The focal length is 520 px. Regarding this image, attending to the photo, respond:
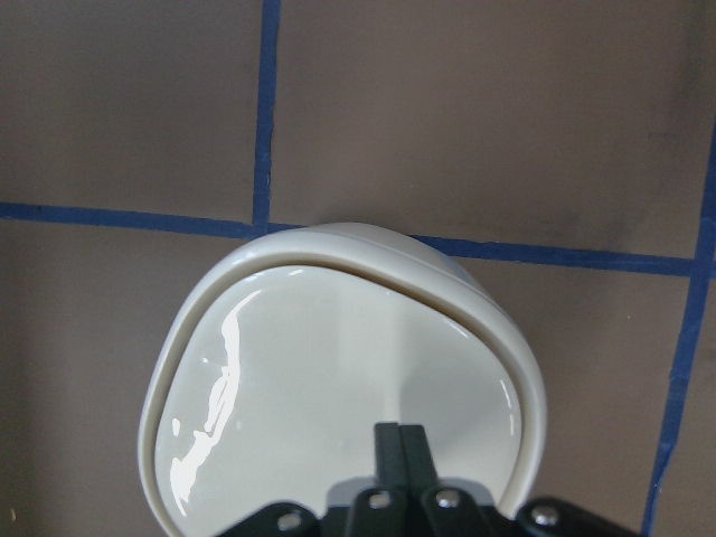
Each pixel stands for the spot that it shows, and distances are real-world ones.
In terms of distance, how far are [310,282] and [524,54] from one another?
187 millimetres

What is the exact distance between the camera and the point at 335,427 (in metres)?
0.168

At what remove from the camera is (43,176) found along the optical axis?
12.02 inches

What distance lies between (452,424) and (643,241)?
0.178 metres

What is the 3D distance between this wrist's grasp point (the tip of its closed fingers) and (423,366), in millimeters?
30

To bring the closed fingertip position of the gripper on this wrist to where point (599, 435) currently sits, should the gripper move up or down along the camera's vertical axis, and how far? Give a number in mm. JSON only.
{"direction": "down", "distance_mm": 38}

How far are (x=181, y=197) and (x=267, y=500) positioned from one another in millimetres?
187

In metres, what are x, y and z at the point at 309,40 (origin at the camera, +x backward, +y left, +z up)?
(-0.277, 0.030, 0.120)

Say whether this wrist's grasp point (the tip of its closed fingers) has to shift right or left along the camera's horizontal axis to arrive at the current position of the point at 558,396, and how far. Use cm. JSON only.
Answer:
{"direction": "right", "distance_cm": 10.0}

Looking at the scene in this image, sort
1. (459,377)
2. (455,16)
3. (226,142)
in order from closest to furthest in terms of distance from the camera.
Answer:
(459,377) < (455,16) < (226,142)

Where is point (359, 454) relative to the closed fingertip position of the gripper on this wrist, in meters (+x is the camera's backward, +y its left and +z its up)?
(-0.009, 0.012, -0.002)

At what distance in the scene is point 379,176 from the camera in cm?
28.6

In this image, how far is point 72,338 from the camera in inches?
12.67

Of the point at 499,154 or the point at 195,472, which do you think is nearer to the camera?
the point at 195,472

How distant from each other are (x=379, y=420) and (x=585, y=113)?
0.654 ft

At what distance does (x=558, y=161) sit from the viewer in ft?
0.903

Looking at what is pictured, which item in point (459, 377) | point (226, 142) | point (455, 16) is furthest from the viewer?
point (226, 142)

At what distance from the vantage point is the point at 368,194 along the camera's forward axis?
28.8 centimetres

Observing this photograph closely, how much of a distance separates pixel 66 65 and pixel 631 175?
0.318 metres

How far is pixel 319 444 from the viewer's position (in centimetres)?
16.9

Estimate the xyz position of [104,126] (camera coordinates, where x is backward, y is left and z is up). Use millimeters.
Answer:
(-297, 149, 79)

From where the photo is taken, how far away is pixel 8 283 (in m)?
0.320

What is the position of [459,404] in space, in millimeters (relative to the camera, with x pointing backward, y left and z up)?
(-162, -30, -44)

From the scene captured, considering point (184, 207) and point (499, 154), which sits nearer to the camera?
point (499, 154)

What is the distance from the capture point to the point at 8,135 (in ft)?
0.995

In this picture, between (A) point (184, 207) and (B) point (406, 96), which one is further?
(A) point (184, 207)

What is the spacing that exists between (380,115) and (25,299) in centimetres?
24.6
